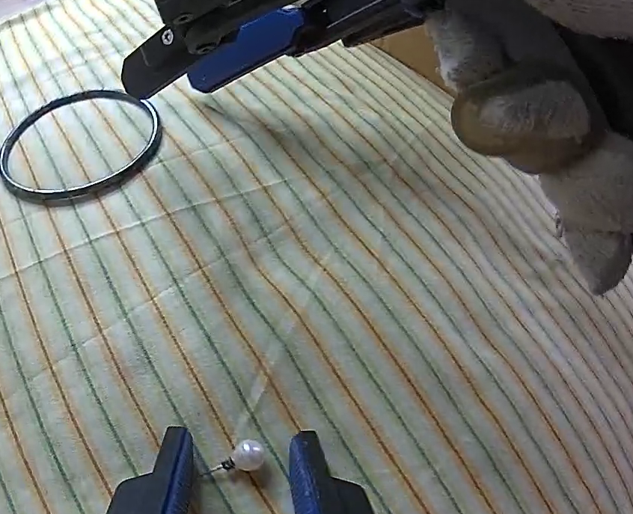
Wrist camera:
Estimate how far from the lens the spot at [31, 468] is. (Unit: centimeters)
I'd say 9.8 cm.

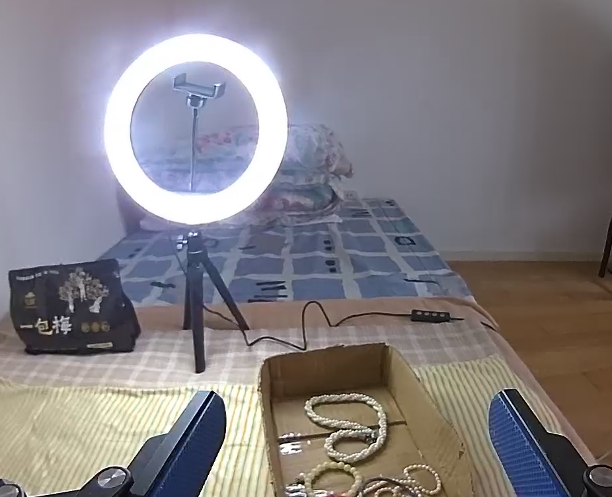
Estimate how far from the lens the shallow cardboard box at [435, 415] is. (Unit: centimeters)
I'd say 38.1 cm.

